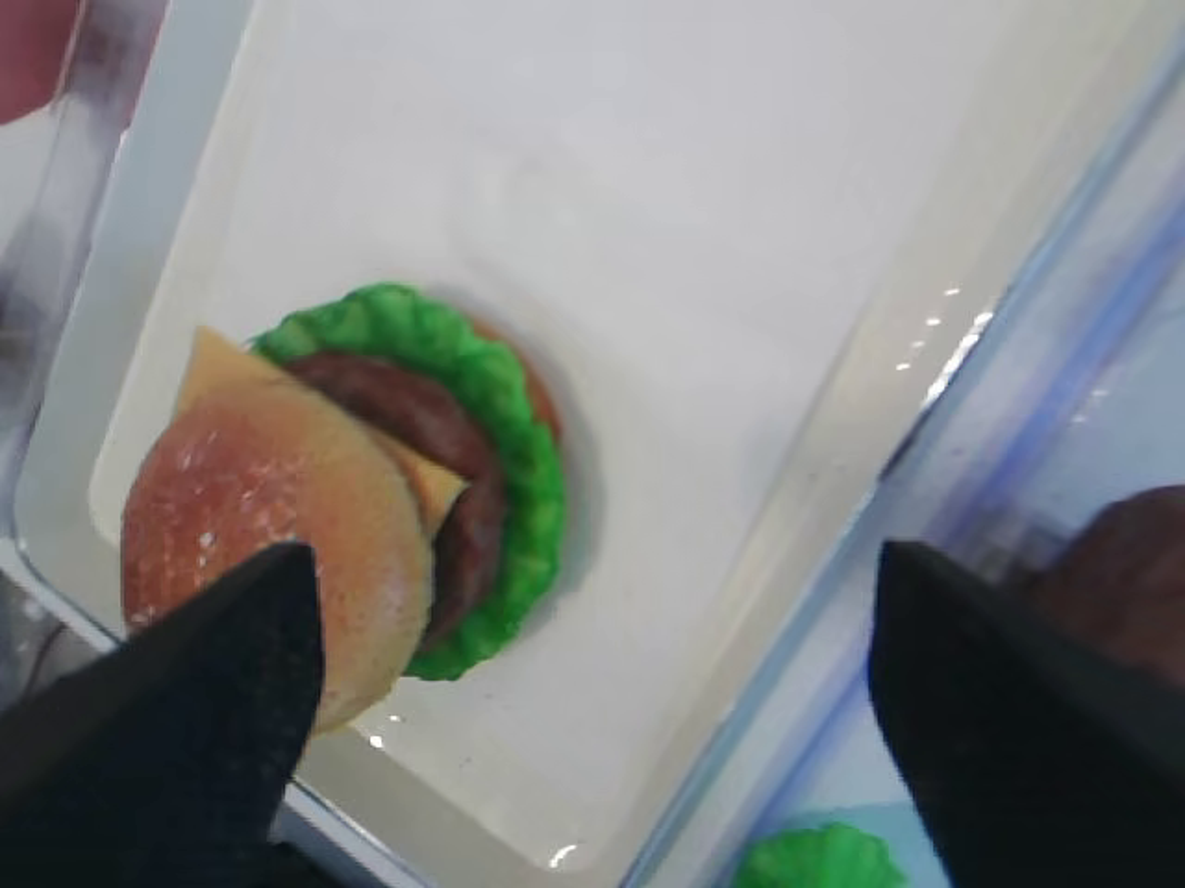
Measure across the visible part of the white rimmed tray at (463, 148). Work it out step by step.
True size: about 23.5 cm
Edges: (219, 119), (843, 518)
Size in the image = sqrt((843 - 219)^2 + (518 - 119)^2) = 741 px
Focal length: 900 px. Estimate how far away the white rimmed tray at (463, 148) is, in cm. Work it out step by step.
Distance from the camera = focal length * true size / size in the image = 900 * 23.5 / 741 = 28.5 cm
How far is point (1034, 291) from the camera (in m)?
0.227
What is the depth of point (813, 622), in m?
0.257
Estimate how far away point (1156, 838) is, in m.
0.064
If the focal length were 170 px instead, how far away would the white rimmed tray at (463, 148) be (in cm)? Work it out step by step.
Distance from the camera = focal length * true size / size in the image = 170 * 23.5 / 741 = 5.4 cm
